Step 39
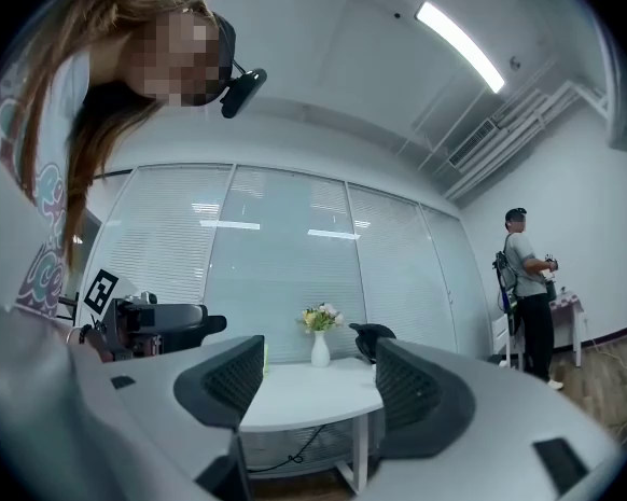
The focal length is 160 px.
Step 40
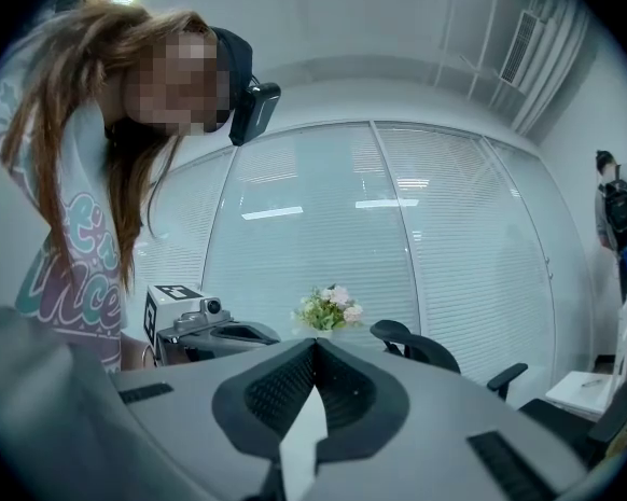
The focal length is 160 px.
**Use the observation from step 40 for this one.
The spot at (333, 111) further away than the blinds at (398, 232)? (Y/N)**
Y

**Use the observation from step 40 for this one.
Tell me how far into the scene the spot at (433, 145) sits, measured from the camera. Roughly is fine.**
roughly 91 cm

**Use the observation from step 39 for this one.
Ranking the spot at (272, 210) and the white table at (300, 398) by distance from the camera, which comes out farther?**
the spot at (272, 210)

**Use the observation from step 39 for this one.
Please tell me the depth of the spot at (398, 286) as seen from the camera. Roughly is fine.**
roughly 127 cm

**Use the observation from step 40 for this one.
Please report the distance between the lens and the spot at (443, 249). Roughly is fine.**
roughly 66 cm

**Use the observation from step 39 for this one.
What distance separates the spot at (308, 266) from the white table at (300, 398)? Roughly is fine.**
roughly 81 cm

